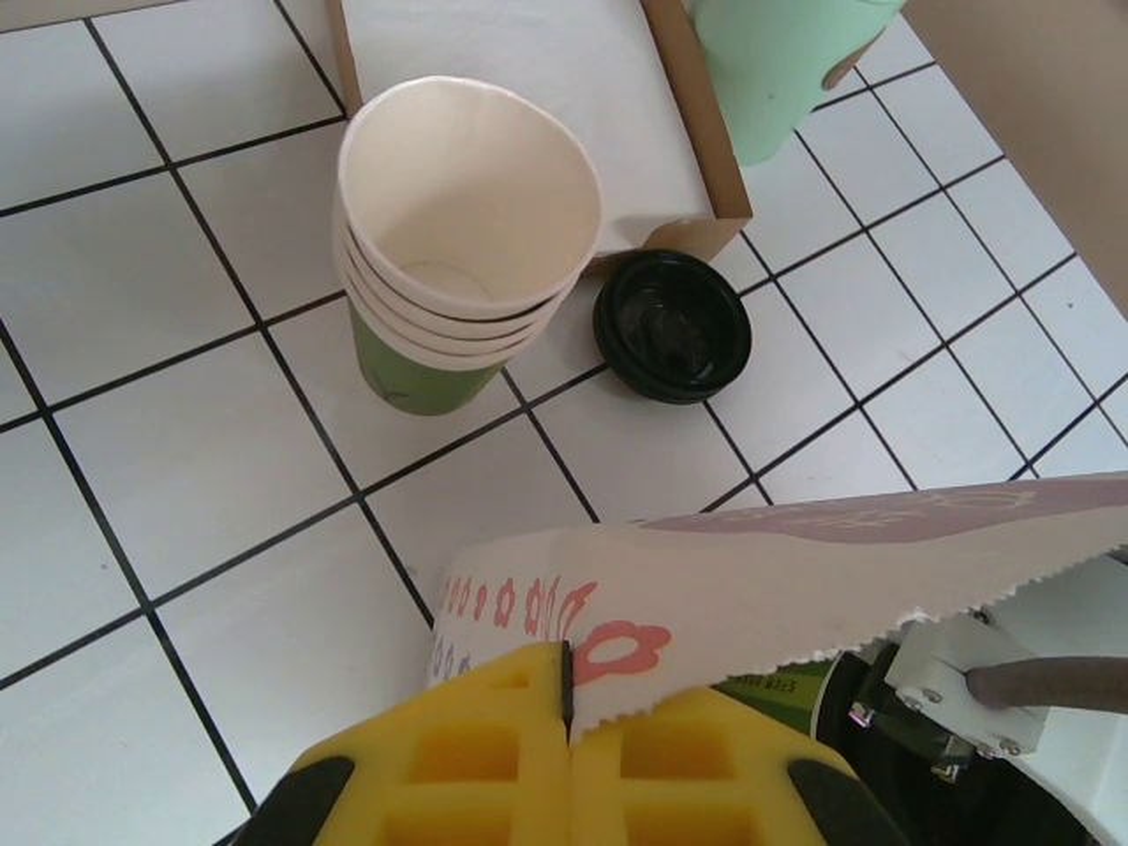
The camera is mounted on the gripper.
- the black lid est. width: 0.088 metres
- range to the cardboard tray @ (698, 237): 0.399 metres
